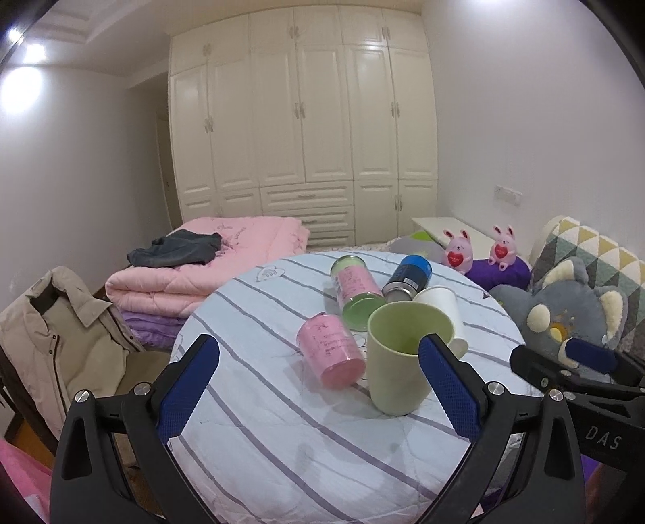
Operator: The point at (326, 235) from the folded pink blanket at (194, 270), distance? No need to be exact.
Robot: Around 1.38 m, point to point.
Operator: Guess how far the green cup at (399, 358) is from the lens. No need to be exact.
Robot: The depth is 0.17 m.
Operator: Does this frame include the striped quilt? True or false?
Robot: true
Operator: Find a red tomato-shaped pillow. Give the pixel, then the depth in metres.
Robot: This image doesn't seem to have a red tomato-shaped pillow in it.
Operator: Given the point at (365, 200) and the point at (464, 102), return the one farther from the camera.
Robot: The point at (365, 200).
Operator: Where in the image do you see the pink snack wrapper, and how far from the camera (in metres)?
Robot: There isn't a pink snack wrapper in this view.
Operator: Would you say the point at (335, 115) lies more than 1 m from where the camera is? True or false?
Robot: true
